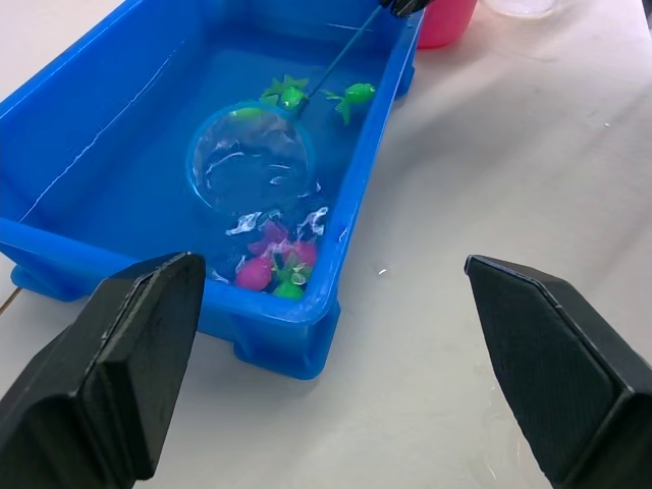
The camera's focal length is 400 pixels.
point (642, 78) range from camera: 14.1 in
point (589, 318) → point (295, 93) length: 10.4 in
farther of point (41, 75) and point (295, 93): Point (295, 93)
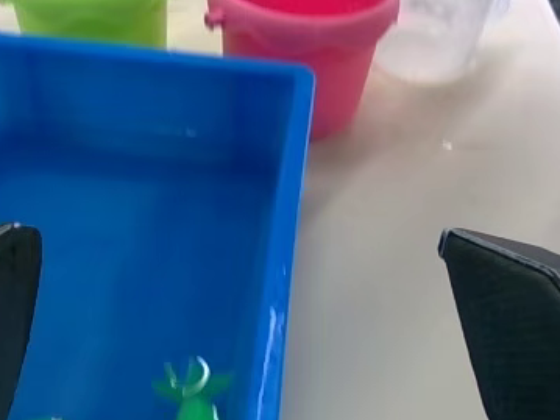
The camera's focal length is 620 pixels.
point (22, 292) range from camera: 3.3 in
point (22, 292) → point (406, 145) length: 13.8 in
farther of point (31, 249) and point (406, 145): Point (406, 145)
